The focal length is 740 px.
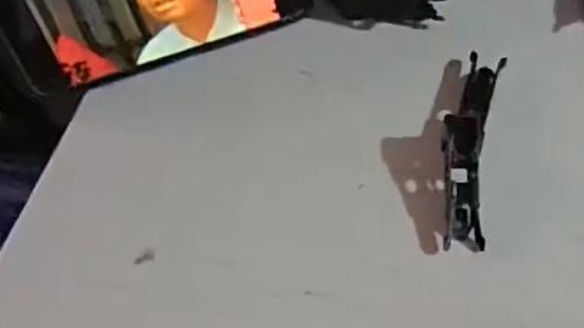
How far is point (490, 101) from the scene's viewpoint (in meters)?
0.387

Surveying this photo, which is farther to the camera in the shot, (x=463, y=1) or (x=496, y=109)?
(x=463, y=1)

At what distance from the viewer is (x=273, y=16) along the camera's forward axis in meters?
0.436

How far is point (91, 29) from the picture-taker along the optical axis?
1.395 ft

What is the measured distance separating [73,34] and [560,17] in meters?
0.278

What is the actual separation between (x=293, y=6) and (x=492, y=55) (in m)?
0.121

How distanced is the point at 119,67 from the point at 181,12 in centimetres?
4.9

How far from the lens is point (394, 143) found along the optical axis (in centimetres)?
39.5

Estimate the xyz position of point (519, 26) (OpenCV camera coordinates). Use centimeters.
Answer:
(13.1, -8.0, 41.0)

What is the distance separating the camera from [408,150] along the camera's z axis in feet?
1.285

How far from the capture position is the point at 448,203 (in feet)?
1.198

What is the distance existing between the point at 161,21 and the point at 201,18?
0.022 meters

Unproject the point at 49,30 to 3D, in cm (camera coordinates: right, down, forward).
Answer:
(-13.2, -7.4, 42.3)

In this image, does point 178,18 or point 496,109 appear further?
point 178,18

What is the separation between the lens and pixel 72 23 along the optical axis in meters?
0.424

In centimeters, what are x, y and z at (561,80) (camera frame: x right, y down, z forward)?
(14.8, -4.6, 38.8)

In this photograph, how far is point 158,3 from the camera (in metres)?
0.421

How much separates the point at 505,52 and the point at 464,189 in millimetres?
91

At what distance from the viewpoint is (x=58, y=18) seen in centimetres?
42.2

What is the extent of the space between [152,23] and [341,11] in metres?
0.108
